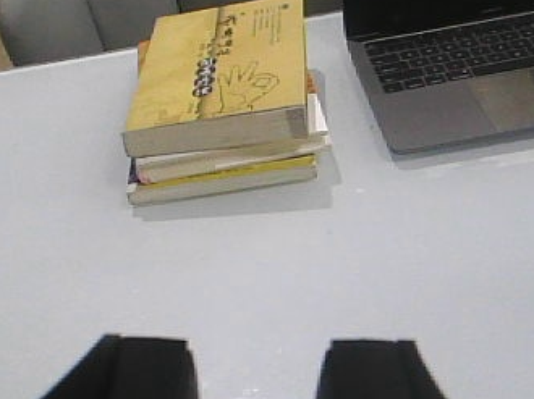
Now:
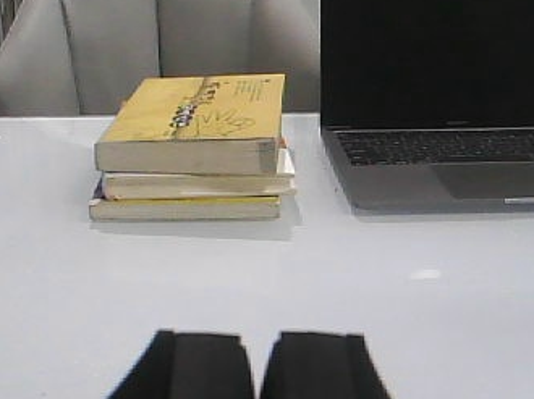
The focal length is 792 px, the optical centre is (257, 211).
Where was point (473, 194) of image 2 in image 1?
[514, 119]
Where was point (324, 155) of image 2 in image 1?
[355, 78]
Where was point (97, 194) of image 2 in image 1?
[133, 178]
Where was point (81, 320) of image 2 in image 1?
hidden
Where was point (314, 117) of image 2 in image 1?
[338, 18]
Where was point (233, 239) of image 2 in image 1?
[275, 213]
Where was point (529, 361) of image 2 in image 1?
out of view
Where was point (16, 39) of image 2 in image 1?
out of view
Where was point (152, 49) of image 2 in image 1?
out of view
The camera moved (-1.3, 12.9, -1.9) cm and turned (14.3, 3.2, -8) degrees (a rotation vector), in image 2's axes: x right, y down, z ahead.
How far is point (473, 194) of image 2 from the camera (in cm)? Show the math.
In image 1: (514, 119)
Lens distortion: small
Without the rotation = (514, 119) rotated by (-14.3, -3.2, 8) degrees = (464, 350)
Parallax in y = 350 - 194 = 156 px
Pixels from centre = 350 - 211 = 139 px
Depth = (focal length * move down - pixels from centre * move ahead) / parallax = (792 * 12.9 - 139 * (-1.9)) / 156 = (10216.8 - (-264.1)) / 156 = 10480.9 / 156 = 67.2 cm
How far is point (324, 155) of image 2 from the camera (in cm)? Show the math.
In image 1: (355, 78)
Lens distortion: small
Without the rotation = (355, 78) rotated by (-14.3, -3.2, 8) degrees = (313, 288)
Parallax in y = 288 - 155 = 133 px
Pixels from centre = 288 - 211 = 77 px
Depth = (focal length * move down - pixels from centre * move ahead) / parallax = (792 * 12.9 - 77 * (-1.9)) / 133 = (10216.8 - (-146.3)) / 133 = 10363.1 / 133 = 77.9 cm
